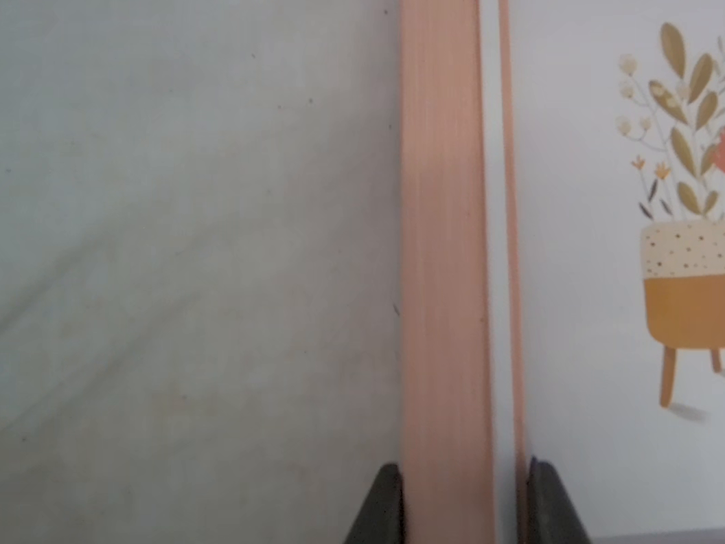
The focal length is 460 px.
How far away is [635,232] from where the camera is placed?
98 millimetres

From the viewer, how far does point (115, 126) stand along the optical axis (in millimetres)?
119

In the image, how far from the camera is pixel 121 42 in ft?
0.395

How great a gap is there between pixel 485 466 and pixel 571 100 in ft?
0.260

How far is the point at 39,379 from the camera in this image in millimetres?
118

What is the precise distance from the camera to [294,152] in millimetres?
114

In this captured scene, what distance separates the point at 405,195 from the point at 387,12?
49 mm

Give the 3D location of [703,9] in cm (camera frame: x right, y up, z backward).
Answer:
(8.7, 6.3, -9.7)

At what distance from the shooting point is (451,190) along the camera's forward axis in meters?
0.094

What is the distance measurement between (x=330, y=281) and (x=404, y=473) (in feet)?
0.139

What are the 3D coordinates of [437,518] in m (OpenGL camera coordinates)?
(0.015, -0.043, -0.089)

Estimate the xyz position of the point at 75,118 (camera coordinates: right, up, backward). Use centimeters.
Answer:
(-6.3, 3.3, -12.1)

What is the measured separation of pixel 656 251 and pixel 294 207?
8.6cm

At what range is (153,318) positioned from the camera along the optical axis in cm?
11.6

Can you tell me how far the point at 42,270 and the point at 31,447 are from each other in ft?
0.113

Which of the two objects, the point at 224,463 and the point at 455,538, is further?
the point at 224,463

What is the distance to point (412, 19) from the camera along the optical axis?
98 millimetres

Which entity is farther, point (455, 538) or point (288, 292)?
point (288, 292)

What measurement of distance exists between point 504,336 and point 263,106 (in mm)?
75

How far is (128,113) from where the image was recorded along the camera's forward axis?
0.119 meters
